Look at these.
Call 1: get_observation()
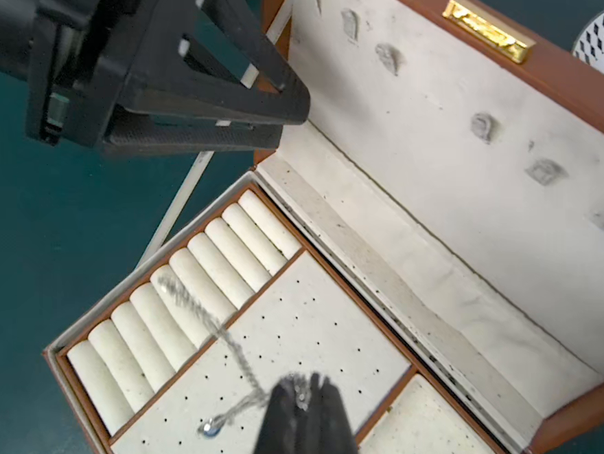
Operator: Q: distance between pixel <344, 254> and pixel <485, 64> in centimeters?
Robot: Roughly 16.1 centimetres.
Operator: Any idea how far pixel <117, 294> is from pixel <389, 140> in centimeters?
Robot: Roughly 19.8 centimetres.
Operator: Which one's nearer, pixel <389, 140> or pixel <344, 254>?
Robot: Pixel <389, 140>.
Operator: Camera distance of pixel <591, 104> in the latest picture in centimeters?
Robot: Roughly 15.1 centimetres.
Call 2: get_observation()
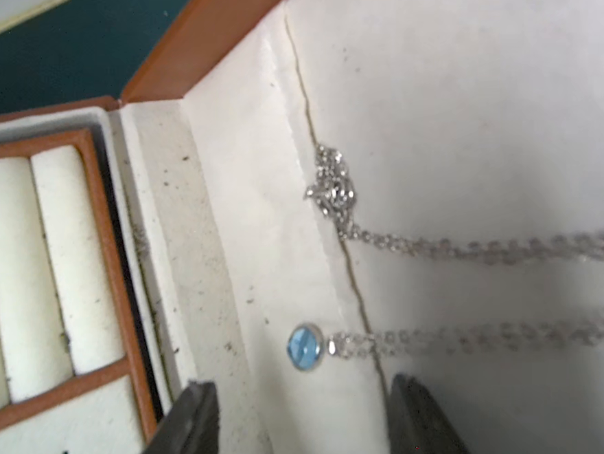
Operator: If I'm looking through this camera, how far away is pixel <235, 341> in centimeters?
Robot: Roughly 14.5 centimetres.
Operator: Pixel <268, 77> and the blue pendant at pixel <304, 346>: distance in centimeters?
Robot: Roughly 6.3 centimetres.
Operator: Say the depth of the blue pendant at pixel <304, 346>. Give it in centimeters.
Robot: Roughly 12.0 centimetres.
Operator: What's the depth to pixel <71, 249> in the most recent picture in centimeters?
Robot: Roughly 12.9 centimetres.
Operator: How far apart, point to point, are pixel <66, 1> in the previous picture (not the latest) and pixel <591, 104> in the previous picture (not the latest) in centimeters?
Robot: Roughly 16.8 centimetres.
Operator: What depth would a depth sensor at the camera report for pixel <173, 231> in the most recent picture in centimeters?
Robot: Roughly 14.1 centimetres.
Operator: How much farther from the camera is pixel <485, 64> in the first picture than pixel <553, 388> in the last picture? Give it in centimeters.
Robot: 10.1 centimetres.
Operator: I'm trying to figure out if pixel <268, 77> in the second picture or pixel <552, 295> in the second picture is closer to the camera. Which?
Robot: Pixel <552, 295> in the second picture.
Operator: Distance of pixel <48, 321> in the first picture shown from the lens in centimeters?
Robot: Roughly 37.2 centimetres.
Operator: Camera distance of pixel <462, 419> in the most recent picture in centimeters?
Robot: Roughly 9.0 centimetres.
